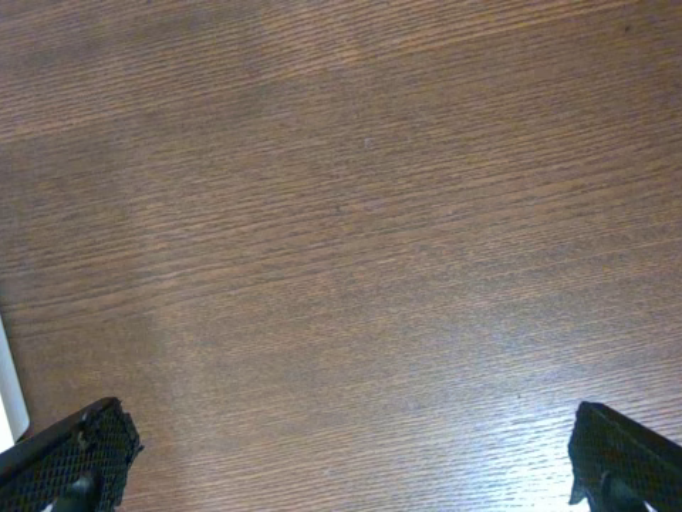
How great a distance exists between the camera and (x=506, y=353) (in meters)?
0.25

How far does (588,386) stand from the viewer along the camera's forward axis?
24.4 centimetres

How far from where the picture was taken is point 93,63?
26.8cm

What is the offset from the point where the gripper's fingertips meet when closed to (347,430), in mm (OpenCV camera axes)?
(2, 61, 159)

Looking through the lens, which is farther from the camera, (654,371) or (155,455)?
(155,455)

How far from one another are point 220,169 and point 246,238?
0.136 feet

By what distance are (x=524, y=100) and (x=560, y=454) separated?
0.19 metres

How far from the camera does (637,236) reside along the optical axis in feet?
0.80

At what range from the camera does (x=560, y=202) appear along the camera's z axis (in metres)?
0.25

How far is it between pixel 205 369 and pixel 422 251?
13.8 cm

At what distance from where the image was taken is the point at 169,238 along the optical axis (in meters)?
0.26

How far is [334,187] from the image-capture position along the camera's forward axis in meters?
0.26

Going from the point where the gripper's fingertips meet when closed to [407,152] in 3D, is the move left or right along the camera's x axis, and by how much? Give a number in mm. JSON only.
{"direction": "right", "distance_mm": 35}

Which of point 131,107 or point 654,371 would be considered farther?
point 131,107

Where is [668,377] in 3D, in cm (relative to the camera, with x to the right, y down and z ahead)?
(17.4, 6.5, 24.0)

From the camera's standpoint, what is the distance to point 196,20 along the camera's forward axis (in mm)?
263

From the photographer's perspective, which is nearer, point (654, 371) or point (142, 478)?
point (654, 371)

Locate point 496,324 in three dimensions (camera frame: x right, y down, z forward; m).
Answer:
(0.084, 0.037, 0.248)

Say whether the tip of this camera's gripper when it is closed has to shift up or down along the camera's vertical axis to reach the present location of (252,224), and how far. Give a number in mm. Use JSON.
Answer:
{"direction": "up", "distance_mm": 52}

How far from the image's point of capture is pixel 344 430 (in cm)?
25.4

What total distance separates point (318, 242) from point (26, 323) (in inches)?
7.01

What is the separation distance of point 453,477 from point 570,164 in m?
0.18

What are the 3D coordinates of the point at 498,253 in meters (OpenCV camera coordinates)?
(0.085, -0.001, 0.248)

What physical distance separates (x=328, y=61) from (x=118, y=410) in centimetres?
21.9

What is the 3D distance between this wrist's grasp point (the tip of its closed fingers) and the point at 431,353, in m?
0.16
